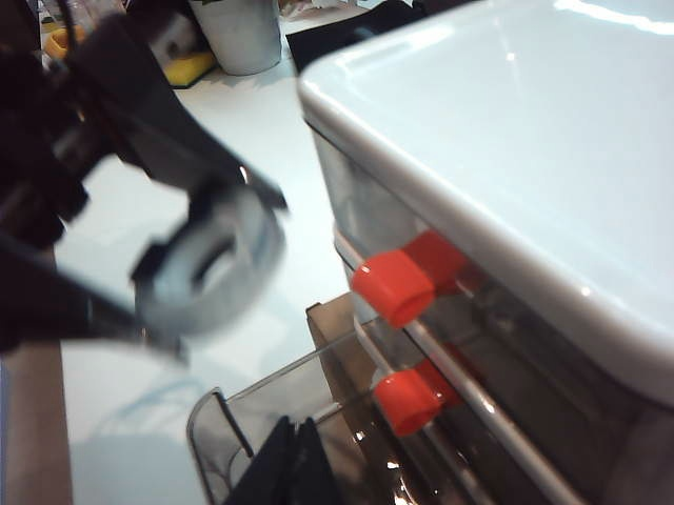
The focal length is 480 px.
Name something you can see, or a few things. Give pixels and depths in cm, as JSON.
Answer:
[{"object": "roll", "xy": [211, 263], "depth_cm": 14.3}]

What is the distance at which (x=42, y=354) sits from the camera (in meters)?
0.424

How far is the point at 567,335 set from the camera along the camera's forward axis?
0.069m

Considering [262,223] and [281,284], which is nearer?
[262,223]

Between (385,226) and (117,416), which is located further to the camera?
(117,416)

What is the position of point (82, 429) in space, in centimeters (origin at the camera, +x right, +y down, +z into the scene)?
(-19.1, 13.2, 35.4)

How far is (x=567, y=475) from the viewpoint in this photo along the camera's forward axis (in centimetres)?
9.4

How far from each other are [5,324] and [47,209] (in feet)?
0.208

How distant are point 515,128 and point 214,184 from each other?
89mm

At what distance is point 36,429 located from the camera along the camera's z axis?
0.365 metres

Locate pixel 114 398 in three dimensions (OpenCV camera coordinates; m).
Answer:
(-0.176, 0.114, 0.371)

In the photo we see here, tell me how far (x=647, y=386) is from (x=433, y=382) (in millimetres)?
85

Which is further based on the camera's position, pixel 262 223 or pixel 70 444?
pixel 70 444

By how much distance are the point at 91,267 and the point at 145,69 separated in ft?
1.342

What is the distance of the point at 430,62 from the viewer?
128mm

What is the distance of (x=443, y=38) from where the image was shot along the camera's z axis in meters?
0.139

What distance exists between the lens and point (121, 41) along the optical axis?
15.7 cm

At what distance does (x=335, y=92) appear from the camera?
124mm
